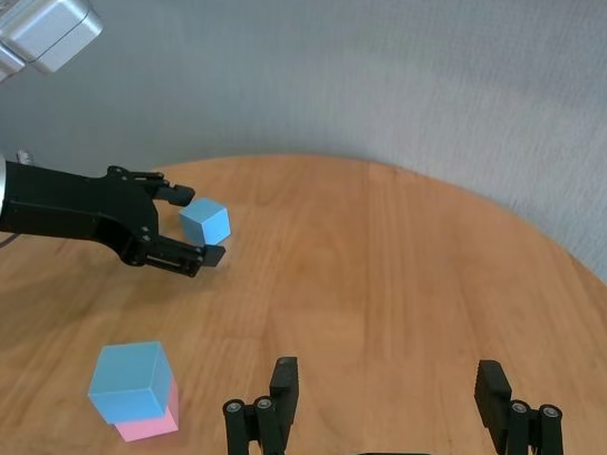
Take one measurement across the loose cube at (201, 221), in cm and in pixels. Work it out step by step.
Physical size: about 4.1 cm
Endpoints: (181, 225), (229, 218)
Size in pixels = sqrt((229 - 181)^2 + (225 - 218)^2) = 49 px
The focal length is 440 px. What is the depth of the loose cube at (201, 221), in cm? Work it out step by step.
Distance from the camera = focal length * physical size / size in pixels = 440 * 4.1 / 49 = 36.8 cm
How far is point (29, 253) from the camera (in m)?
0.373
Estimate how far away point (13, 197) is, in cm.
25.1
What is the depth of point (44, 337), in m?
0.312
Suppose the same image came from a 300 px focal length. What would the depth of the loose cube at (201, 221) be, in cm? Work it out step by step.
Distance from the camera = focal length * physical size / size in pixels = 300 * 4.1 / 49 = 25.1 cm
